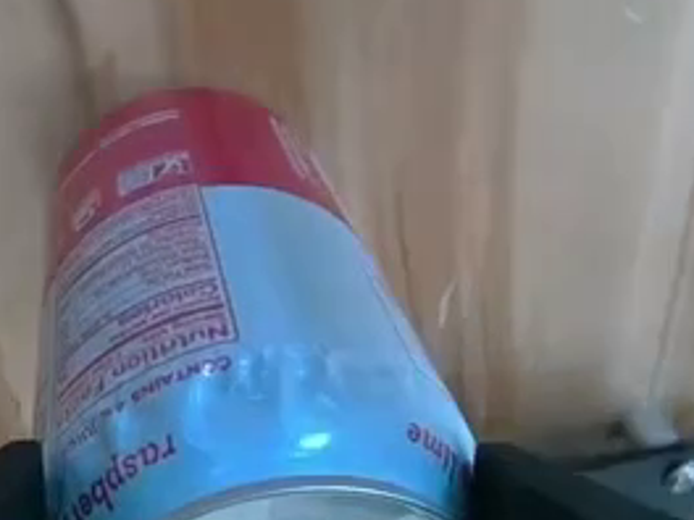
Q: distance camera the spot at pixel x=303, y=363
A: ~10 centimetres
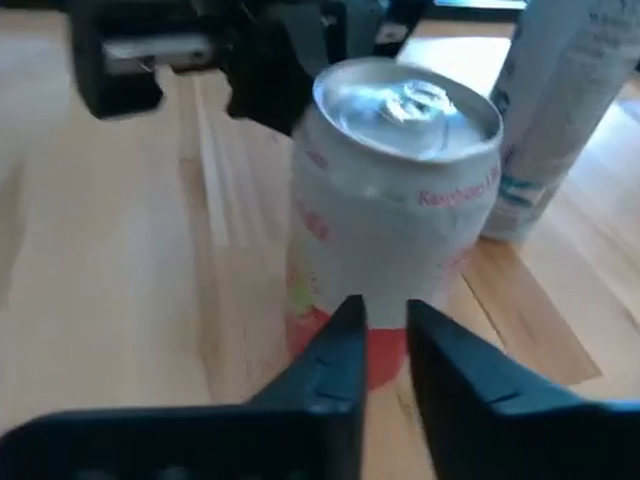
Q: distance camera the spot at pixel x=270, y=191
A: ~28 centimetres
